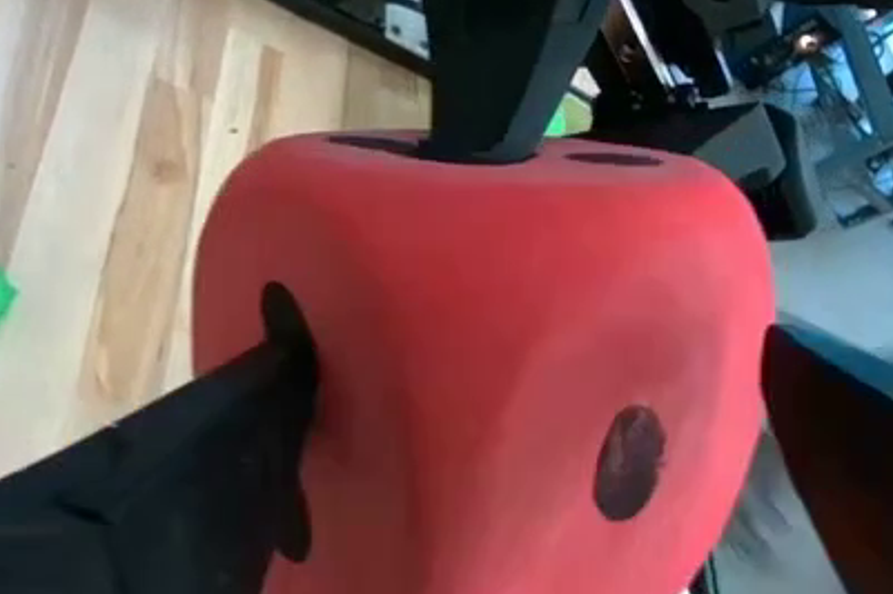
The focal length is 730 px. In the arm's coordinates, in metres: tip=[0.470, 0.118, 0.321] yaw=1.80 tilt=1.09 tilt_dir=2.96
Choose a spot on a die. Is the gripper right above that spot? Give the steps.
Die: at (491, 361)
Spot straight below the gripper: (556, 368)
Gap right in the picture ≈ -0.022 m
Gap up in the picture ≈ -0.009 m
Picture right, in the arm's axes = (cos(yaw), sin(yaw)) = (cos(1.80), sin(1.80)) = (-0.227, 0.974)
Picture up, in the arm's axes = (-sin(yaw), cos(yaw)) = (-0.974, -0.227)
Move = gap right · picture right + gap up · picture up = -0.022 · (-0.227, 0.974) + (-0.009) · (-0.974, -0.227) = (0.014, -0.019) m
Goal = tip + move = (0.470, 0.118) + (0.014, -0.019) = (0.484, 0.099) m
Length of the move = √(0.014² + (-0.019)²) = 0.024 m
Lined up (within 0.02 m)? 0.024 ≥ 0.02, so no
